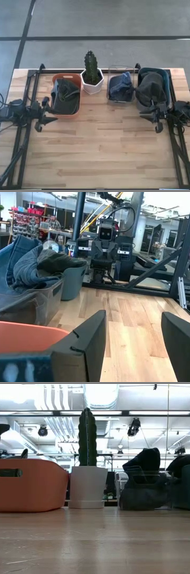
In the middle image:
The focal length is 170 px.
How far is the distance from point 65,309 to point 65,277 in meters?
0.096

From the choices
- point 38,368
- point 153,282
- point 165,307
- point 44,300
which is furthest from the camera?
point 153,282

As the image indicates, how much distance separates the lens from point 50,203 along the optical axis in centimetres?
394.1

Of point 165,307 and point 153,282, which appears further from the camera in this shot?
point 153,282

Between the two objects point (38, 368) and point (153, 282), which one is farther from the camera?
point (153, 282)

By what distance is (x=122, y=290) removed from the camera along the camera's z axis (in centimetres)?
74.4

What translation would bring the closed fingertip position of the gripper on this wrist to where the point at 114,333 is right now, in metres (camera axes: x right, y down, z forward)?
(0.024, 0.099, 0.331)

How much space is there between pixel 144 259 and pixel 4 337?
97.5 centimetres

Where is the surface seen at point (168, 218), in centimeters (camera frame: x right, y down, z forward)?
(167.7, -157.6, 372.2)

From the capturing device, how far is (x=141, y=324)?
491mm

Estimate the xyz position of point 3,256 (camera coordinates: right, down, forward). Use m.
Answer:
(-0.203, -0.070, 0.419)

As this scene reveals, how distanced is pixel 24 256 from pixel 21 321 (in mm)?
144

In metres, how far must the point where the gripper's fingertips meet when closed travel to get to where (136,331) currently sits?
0.370

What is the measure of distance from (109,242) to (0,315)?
371mm

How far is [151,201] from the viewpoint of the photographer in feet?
12.288

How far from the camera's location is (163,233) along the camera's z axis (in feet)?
12.575

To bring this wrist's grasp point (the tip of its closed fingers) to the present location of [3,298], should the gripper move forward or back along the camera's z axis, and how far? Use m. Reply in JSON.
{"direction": "forward", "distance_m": 0.289}

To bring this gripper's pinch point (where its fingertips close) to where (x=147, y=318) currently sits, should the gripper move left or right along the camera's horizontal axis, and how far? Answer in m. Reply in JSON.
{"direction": "right", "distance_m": 0.141}

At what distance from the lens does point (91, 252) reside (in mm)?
580

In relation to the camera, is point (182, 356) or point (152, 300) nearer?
point (182, 356)

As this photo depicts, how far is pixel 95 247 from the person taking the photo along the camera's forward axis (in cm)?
56.7

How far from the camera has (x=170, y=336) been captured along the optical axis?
0.286 ft

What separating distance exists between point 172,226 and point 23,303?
4.111m

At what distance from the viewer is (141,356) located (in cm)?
36.2

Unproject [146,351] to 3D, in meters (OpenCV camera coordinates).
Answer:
(0.118, 0.148, 0.378)

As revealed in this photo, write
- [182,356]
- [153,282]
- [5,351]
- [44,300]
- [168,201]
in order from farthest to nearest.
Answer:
[168,201]
[153,282]
[44,300]
[5,351]
[182,356]

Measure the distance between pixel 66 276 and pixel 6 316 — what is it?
19.6cm
